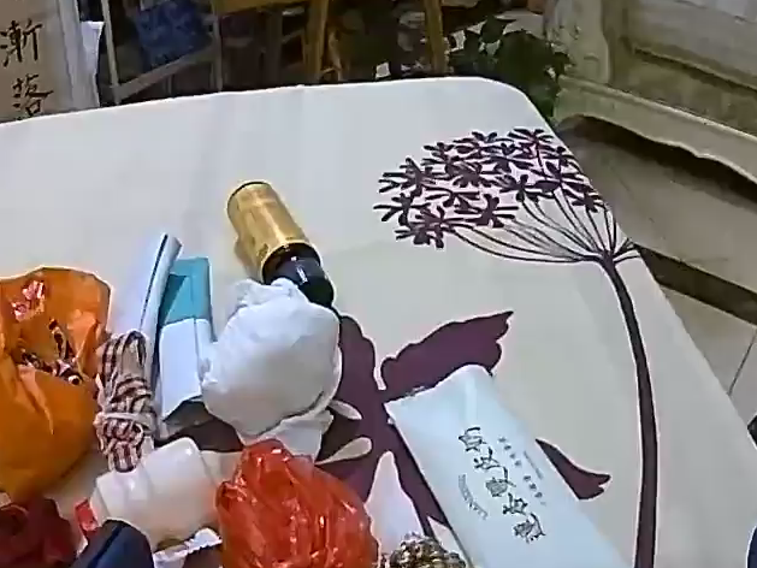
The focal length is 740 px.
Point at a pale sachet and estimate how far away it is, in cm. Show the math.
Position in the image: (515, 516)
Edges: (452, 531), (557, 474)
Apparent size = sqrt((557 - 452)**2 + (531 - 474)**2) = 119 px
Real size ~ 3.3 cm
Depth = focal length * real size / apparent size = 740 * 3.3 / 119 = 20.5 cm
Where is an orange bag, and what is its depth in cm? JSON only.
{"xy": [21, 391], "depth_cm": 18.4}
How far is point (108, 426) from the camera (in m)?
0.204
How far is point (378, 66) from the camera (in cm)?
136.7
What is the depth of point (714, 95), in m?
1.450
